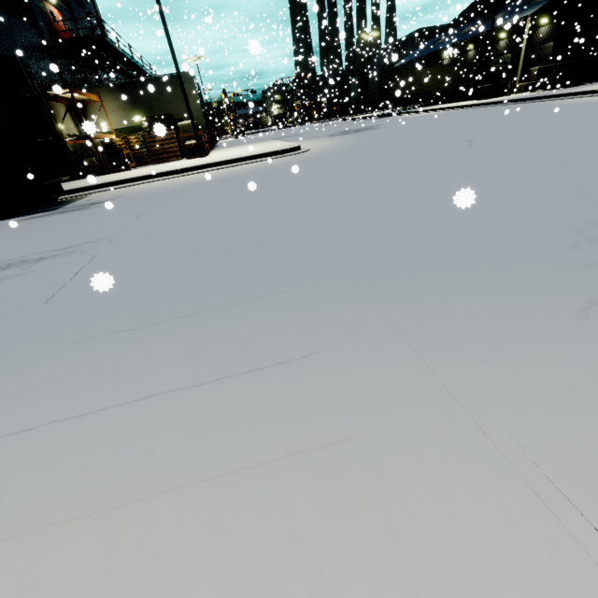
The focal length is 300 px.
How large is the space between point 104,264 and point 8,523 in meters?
3.29

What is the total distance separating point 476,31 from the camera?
3062 centimetres

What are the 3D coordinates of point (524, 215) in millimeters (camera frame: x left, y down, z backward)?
(-2358, -874, -3125)

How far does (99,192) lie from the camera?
38.0 feet

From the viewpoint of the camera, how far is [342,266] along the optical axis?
8.98 feet

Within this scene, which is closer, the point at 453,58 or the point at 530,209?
the point at 530,209

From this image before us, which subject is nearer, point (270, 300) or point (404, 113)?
point (270, 300)

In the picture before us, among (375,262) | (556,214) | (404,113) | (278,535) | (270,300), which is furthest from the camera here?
(404,113)

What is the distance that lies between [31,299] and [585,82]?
4199 cm

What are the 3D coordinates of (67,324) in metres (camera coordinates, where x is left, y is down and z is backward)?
(2.00, 0.22, -2.59)

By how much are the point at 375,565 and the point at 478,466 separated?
0.52m

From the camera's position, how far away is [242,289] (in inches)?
104

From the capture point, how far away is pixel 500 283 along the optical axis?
2119 millimetres

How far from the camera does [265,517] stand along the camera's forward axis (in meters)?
1.08

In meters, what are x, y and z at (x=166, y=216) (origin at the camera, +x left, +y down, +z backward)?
(2.58, -1.61, -5.83)

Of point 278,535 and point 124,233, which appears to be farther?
point 124,233

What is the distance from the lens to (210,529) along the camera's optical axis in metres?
1.08

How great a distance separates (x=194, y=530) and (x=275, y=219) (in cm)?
394

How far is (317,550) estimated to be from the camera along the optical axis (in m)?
0.98

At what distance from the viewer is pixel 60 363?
210 centimetres

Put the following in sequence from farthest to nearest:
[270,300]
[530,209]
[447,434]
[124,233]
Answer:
[124,233] > [530,209] > [270,300] > [447,434]

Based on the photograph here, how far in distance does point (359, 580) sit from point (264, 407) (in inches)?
30.0

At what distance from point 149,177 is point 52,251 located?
855 cm
